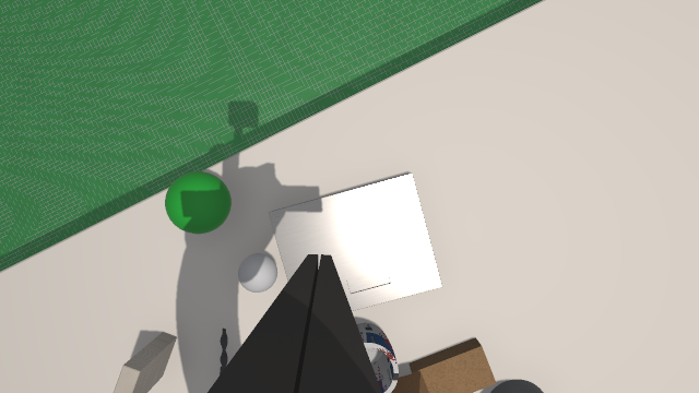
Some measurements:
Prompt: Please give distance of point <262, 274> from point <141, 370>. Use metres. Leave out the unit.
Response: 0.145

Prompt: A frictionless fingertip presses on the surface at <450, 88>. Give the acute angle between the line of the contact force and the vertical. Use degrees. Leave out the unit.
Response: 0

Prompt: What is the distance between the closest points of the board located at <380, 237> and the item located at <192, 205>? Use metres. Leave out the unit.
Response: 0.040

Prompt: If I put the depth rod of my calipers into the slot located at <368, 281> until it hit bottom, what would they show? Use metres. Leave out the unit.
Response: 0.003

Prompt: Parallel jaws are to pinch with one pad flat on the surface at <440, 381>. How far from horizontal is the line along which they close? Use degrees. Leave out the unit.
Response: 90

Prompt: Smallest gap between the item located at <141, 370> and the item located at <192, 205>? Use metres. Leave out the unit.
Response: 0.131

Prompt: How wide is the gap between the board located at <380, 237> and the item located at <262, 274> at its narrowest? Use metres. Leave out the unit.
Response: 0.007

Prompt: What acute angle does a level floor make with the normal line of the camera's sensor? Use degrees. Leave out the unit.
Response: 87

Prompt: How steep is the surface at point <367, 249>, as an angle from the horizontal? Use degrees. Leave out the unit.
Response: 0

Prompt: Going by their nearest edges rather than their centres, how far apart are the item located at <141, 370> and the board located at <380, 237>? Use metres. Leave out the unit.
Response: 0.146

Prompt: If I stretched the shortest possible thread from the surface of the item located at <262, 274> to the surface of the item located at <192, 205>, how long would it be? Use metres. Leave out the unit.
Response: 0.044

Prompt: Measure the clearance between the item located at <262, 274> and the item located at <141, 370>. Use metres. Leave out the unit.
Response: 0.108

